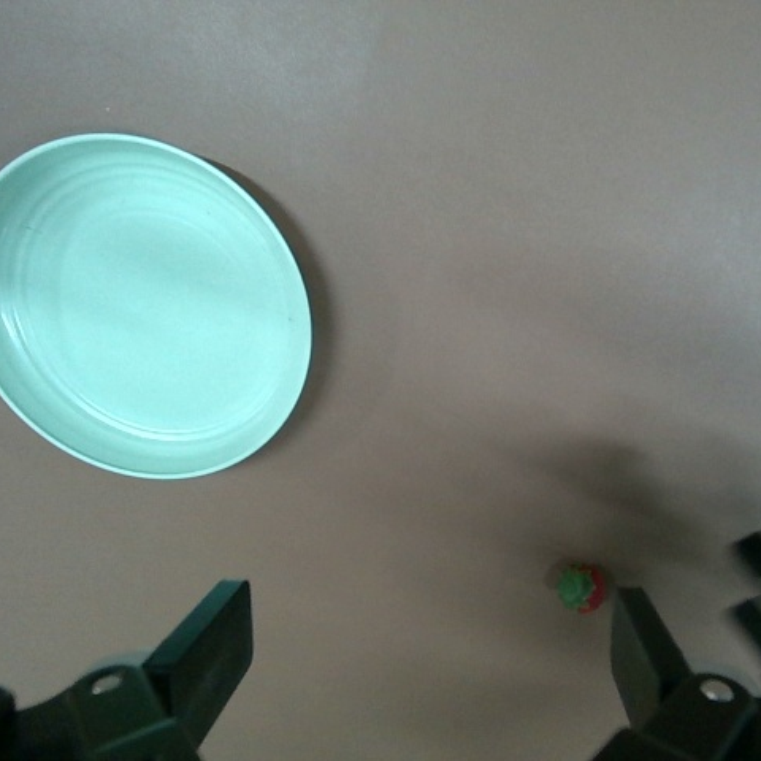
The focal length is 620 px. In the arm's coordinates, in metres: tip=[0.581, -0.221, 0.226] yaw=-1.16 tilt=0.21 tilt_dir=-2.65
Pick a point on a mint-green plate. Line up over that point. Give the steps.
Mint-green plate: at (133, 297)
Spot straight below the gripper: (447, 378)
Gap right in the picture ≈ -0.187 m
Gap up in the picture ≈ 0.055 m
Picture right, in the arm's axes = (cos(yaw), sin(yaw)) = (cos(-1.16), sin(-1.16)) = (0.399, -0.917)
Picture up, in the arm's axes = (-sin(yaw), cos(yaw)) = (0.917, 0.399)
Move = gap right * picture right + gap up * picture up = -0.187 * (0.399, -0.917) + 0.055 * (0.917, 0.399) = (-0.024, 0.193) m
New position = tip + move = (0.581, -0.221) + (-0.024, 0.193) = (0.557, -0.028) m
Length of the move = sqrt((-0.024)^2 + 0.193^2) = 0.194 m
Lined up before the move (within 0.02 m)? 0.194 >= 0.02, so no
